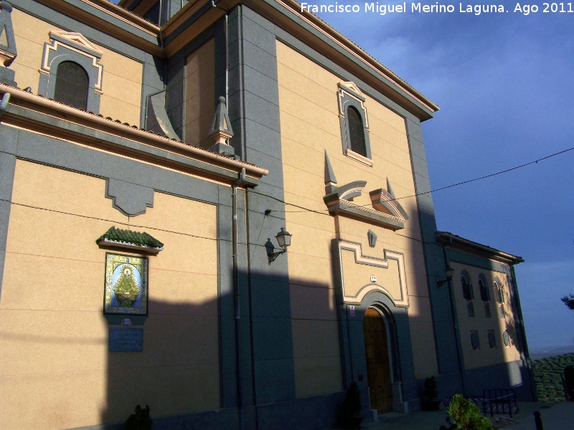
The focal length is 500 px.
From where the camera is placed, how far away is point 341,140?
14.2 meters

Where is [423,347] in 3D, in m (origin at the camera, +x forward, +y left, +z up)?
(14.92, -4.08, -3.95)

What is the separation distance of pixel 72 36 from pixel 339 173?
745 cm

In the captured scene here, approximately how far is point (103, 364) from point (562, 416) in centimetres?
1135

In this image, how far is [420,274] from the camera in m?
15.9

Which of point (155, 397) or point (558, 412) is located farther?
point (558, 412)

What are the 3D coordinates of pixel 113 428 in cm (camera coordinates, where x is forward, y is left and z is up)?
(762, 264, -326)

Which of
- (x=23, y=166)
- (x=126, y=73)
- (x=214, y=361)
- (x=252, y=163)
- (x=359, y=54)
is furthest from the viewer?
(x=359, y=54)

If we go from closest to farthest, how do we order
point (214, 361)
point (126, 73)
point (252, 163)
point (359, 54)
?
point (214, 361), point (252, 163), point (126, 73), point (359, 54)

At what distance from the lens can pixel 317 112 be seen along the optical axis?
44.5 feet

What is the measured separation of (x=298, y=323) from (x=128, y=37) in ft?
28.5

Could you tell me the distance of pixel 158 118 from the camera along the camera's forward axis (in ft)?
40.9

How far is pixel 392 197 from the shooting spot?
48.6ft

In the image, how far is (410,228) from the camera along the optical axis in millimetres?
16016

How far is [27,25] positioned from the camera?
11.3m

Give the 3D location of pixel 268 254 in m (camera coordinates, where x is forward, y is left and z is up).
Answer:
(10.70, 0.39, -0.84)

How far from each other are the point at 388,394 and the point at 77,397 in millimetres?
8486

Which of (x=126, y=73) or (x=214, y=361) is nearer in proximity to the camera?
(x=214, y=361)

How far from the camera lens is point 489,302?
20.2m

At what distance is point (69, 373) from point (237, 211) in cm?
447

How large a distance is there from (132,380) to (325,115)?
8.69m

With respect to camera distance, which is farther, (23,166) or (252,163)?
(252,163)

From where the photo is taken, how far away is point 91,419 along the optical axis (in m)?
7.45
